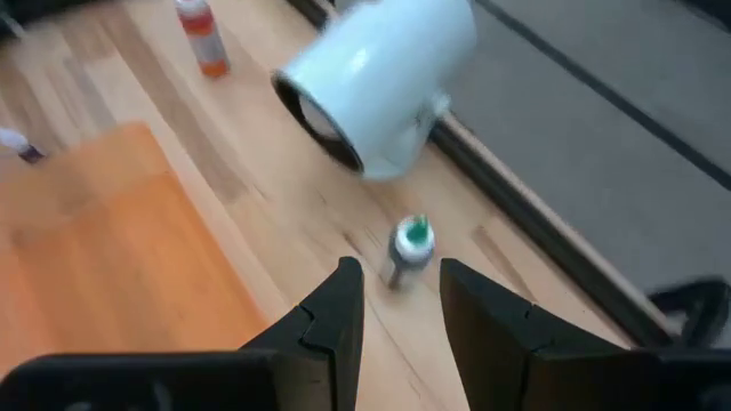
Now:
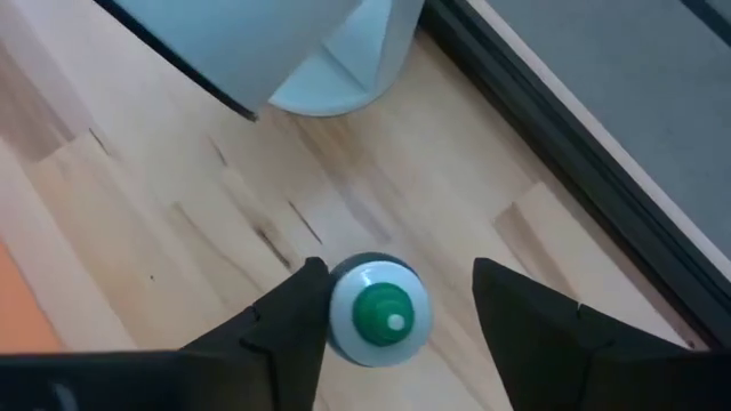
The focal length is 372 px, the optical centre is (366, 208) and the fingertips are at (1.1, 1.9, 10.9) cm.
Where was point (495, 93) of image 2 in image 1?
[467, 170]
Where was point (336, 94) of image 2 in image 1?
[386, 171]
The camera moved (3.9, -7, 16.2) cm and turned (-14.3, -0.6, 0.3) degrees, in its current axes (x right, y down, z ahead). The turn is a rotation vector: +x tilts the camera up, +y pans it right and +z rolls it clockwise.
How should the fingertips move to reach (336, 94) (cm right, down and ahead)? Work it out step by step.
In image 1: (386, 171)
Lens distortion: small
With the camera's turn undone = (386, 171) rotated by (14.3, 0.6, -0.3) degrees = (391, 73)
Parallax in x = 391 − 336 = 55 px
Pixels from centre = 391 − 366 = 25 px
Depth = (focal length × move right − pixels from centre × move ahead) / parallax = (372 × 3.9 − 25 × 16.2) / 55 = (1450.8 − 405) / 55 = 1045.8 / 55 = 19.0 cm
Right of the camera = (x − centre x) × depth / focal length = (336 − 366) × 19.0 / 372 = -1.5 cm
Down from the camera = (y − centre y) × depth / focal length = (94 − 208) × 19.0 / 372 = -5.8 cm
From the fingertips = (right, down, depth) − fingertips = (-1.5, -5.8, 19.0) − (1.1, 1.9, 10.9) = (-2.6, -7.7, 8.1) cm
Is that point where the fingertips would close? no
